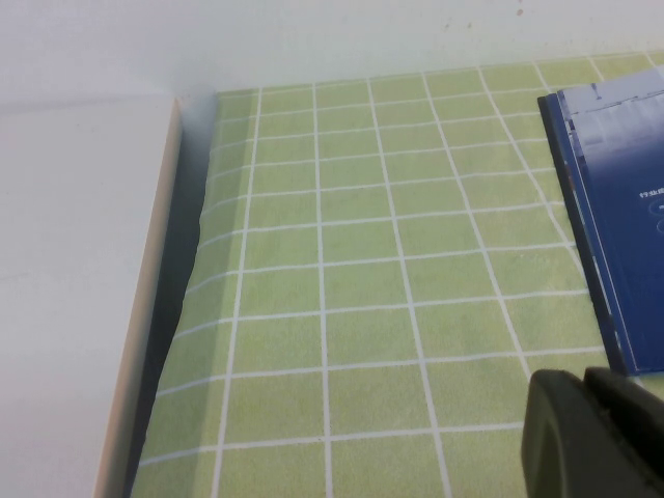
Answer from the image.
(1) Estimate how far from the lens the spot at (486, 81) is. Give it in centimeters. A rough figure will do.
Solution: 55
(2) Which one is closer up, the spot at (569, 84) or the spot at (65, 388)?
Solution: spot at (65, 388)
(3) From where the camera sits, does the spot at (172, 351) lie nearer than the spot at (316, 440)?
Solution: no
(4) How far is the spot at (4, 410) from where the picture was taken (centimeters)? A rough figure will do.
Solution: 32
